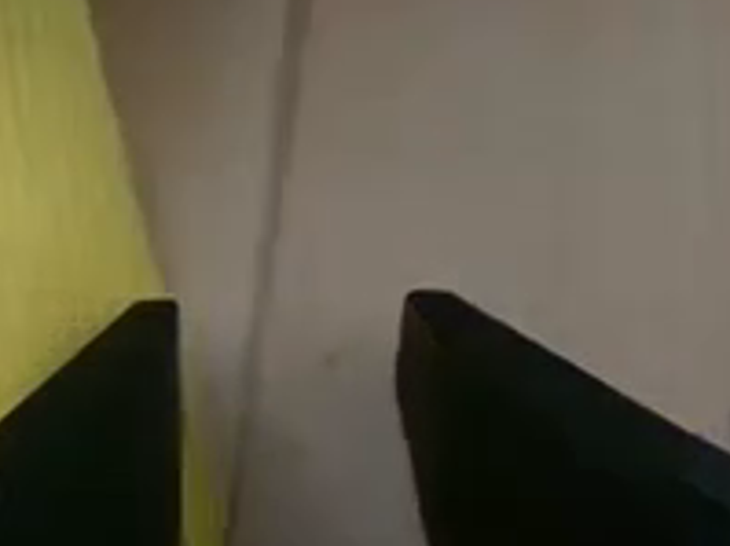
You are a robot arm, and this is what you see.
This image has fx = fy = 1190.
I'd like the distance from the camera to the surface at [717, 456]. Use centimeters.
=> Roughly 7.8 centimeters.
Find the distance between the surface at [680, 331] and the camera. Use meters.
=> Maybe 0.112 meters.
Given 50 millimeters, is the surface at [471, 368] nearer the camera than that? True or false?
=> False
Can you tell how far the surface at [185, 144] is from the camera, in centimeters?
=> Close to 12.1 centimeters.
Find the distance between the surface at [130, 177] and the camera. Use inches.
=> Depth: 4.7 inches.
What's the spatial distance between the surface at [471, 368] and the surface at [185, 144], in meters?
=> Around 0.044 meters.
